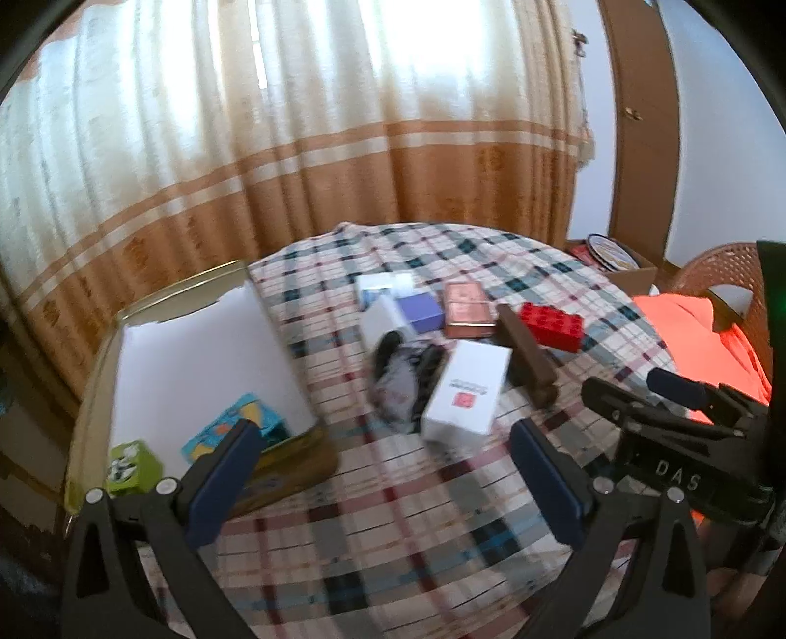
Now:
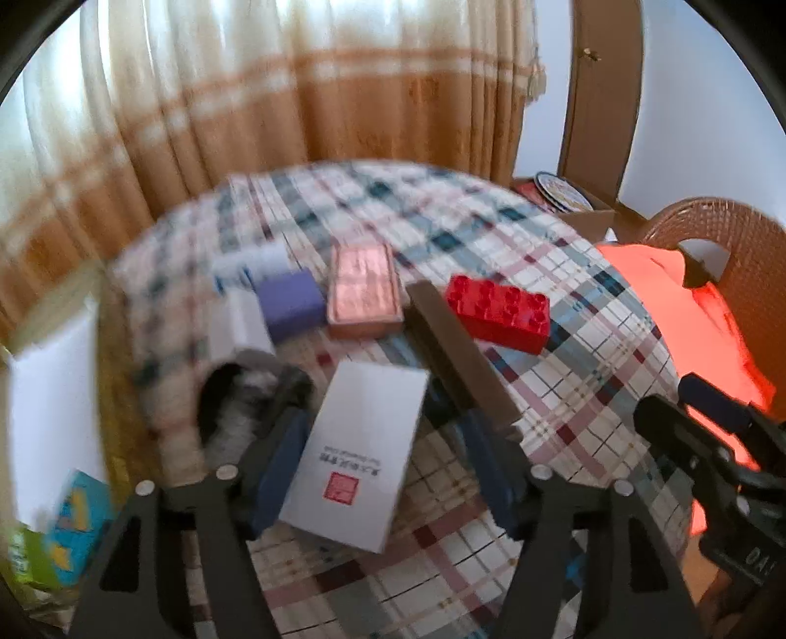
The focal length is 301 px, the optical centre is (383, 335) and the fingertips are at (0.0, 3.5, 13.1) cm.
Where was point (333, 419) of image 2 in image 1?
[458, 367]
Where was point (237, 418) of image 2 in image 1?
[401, 363]
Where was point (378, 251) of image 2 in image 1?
[476, 286]
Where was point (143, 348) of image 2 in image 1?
[285, 333]
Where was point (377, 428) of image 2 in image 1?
[484, 372]
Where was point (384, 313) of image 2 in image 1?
[484, 320]
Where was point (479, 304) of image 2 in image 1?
[539, 319]
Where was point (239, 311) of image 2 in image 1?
[392, 307]
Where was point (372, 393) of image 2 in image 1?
[481, 356]
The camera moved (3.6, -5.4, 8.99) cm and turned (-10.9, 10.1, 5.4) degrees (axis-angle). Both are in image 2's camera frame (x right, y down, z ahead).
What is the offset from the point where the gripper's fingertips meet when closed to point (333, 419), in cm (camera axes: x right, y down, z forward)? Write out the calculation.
Same point in image 1: (458, 367)
Lens distortion: small
With the camera's turn undone = (458, 367) rotated by (10.9, -10.1, -5.4) degrees = (403, 305)
Disparity in y = 305 - 419 = -114 px
Pixels from centre = 305 - 335 = -30 px
Depth = (focal length * move down - pixels from centre * move ahead) / disparity = (301 * (-5.4) - (-30) * 8.99) / (-114) = (-1625.4 - (-269.7)) / (-114) = -1355.7 / (-114) = 11.9 cm
Right of the camera = (x - centre x) * depth / focal length = (333 - 383) * 11.9 / 301 = -2.0 cm
Down from the camera = (y - centre y) * depth / focal length = (419 - 335) * 11.9 / 301 = 3.3 cm
From the fingertips = (right, down, depth) - fingertips = (-2.0, 3.3, 11.9) - (0.0, 3.5, 13.1) = (-2.0, -0.2, -1.2) cm
Would closing now pinch that exact spot? maybe
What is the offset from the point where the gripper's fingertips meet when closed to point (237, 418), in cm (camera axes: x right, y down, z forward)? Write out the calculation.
Same point in image 1: (401, 363)
Lens distortion: too large to triangulate
Estimated depth ~ 11.2 cm
Right of the camera ~ -6.1 cm
Down from the camera ~ 3.4 cm
From the fingertips = (right, down, depth) - fingertips = (-6.1, 3.4, 11.2) - (0.0, 3.5, 13.1) = (-6.1, -0.1, -1.9) cm
Would closing now pinch that exact spot? no
